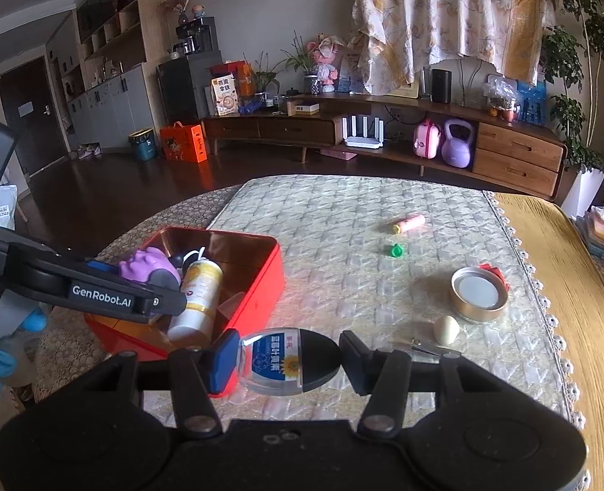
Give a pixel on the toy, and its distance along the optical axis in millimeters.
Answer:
[145, 264], 199 millimeters

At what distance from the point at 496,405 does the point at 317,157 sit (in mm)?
2156

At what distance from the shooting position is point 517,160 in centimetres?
124.0

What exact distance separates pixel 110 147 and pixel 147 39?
163.7cm

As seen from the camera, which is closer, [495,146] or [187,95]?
[495,146]

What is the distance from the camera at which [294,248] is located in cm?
43.7

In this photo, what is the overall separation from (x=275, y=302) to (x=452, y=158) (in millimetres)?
1501

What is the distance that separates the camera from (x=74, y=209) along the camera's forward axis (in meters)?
1.973

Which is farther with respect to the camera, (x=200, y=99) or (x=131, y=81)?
(x=131, y=81)

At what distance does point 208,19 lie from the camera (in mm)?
1937

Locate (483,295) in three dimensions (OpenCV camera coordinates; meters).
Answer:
(0.212, 0.055, 0.305)

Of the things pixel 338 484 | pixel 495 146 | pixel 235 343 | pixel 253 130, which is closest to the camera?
pixel 338 484

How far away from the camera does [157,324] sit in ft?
1.059

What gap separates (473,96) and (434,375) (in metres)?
1.962

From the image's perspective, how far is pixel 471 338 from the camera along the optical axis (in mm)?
282

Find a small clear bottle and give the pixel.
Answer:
[281, 363]

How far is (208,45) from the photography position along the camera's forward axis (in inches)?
81.90

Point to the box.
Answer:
(256, 273)

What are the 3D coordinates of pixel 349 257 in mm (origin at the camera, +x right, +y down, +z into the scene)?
(65, 16, 411)

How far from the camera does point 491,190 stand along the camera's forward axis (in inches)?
57.81
